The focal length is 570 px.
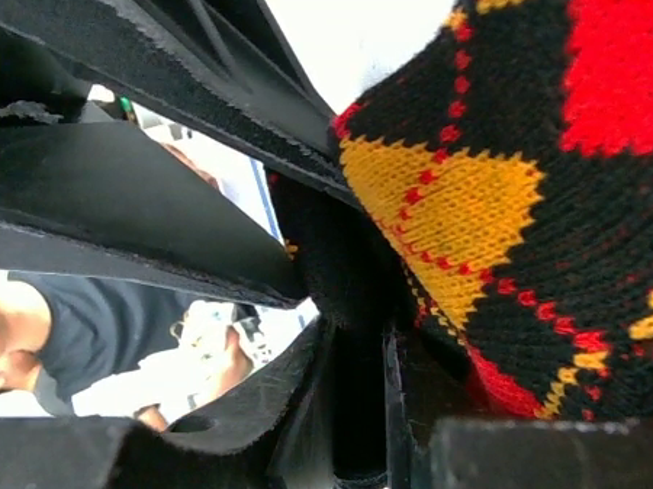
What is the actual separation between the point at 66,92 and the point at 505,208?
107 millimetres

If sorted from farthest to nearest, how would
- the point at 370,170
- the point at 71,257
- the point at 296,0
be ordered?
the point at 296,0
the point at 71,257
the point at 370,170

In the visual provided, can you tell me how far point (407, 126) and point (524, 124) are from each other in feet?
0.071

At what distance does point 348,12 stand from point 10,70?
0.078 m

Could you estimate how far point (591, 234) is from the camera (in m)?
0.059

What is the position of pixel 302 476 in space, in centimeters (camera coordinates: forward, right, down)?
(7.8, -0.3, 3.2)

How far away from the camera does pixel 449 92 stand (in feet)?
0.246

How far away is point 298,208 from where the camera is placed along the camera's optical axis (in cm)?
13.0

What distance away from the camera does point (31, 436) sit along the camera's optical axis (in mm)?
36

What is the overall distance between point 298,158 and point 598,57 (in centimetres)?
6.4

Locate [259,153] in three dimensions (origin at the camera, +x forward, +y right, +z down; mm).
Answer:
(106, -12, -17)

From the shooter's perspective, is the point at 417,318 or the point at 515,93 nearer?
the point at 515,93

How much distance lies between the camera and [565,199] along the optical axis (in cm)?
6.1

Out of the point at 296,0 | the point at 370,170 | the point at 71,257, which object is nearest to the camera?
the point at 370,170

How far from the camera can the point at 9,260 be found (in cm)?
11.1

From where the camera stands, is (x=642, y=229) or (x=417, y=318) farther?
(x=417, y=318)

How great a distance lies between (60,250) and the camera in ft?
0.365

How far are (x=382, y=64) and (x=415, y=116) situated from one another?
0.187 feet

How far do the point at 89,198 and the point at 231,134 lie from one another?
0.033 meters

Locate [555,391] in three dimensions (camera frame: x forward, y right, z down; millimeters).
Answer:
(72, 30, 19)

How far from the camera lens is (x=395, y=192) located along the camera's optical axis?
8.5cm

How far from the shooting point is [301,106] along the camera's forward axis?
4.65 inches

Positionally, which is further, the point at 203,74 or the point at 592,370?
the point at 203,74
